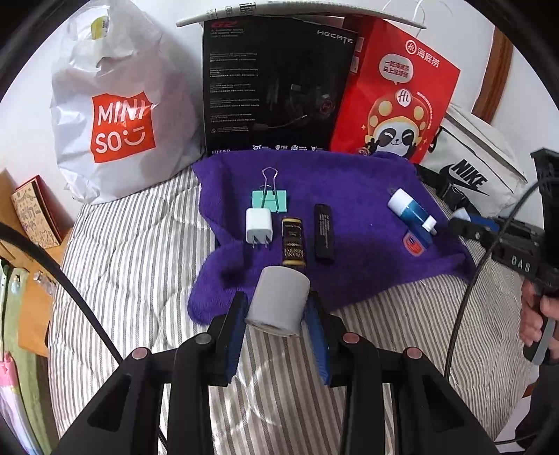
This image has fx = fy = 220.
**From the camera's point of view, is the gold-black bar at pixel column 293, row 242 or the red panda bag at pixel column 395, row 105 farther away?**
My answer is the red panda bag.

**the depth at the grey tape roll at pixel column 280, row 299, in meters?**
The depth is 0.10 metres.

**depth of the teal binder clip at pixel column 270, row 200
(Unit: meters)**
Looks like 0.25 metres.

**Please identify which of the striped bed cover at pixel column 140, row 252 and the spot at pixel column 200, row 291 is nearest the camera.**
The spot at pixel column 200, row 291 is closest.

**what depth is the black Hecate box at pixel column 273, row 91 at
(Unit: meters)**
I'd say 0.24 metres.

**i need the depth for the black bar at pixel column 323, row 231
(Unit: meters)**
I'd estimate 0.23 metres.

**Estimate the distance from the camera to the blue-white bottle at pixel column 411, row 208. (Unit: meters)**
About 0.25 metres from the camera.

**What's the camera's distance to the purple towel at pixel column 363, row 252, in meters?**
The camera is 0.24 metres from the purple towel at pixel column 363, row 252.

